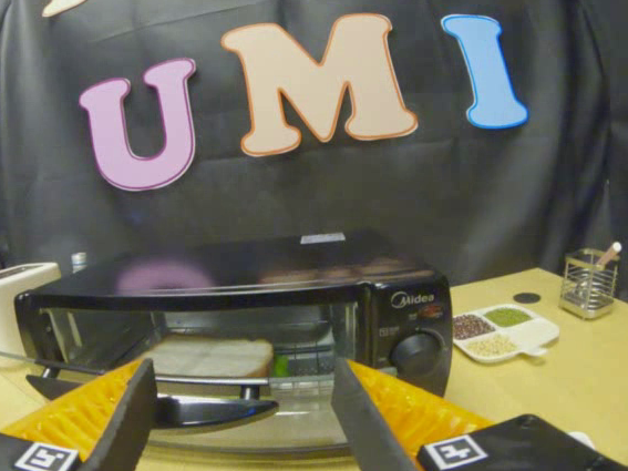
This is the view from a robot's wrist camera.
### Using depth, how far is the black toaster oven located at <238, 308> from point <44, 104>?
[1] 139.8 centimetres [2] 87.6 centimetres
[2]

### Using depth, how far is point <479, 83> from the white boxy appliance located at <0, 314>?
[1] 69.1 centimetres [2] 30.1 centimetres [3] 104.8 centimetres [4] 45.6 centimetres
[3]

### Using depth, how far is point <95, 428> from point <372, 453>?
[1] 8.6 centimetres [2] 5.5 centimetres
[1]

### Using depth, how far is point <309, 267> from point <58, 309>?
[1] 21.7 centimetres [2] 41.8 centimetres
[1]

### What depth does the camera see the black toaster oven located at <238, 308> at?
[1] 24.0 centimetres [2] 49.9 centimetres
[1]

